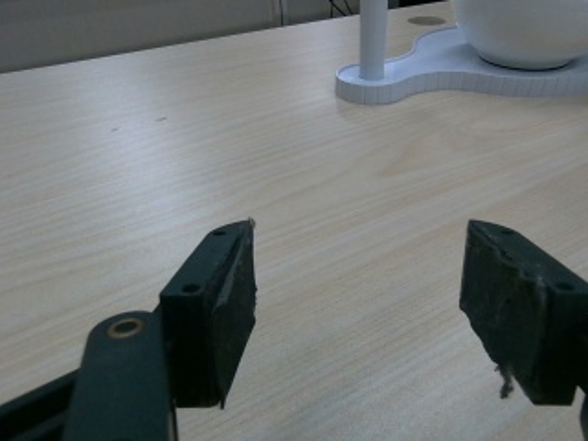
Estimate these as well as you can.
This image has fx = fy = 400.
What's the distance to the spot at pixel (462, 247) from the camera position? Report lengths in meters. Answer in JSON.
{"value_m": 0.178}
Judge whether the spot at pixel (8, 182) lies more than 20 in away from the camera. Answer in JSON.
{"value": false}
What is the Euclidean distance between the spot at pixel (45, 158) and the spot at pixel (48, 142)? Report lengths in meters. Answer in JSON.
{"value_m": 0.025}
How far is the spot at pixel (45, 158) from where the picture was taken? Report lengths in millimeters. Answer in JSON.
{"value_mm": 272}
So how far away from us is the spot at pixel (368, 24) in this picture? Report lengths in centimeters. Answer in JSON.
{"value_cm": 28.9}
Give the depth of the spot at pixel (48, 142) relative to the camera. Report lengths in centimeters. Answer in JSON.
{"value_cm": 29.1}
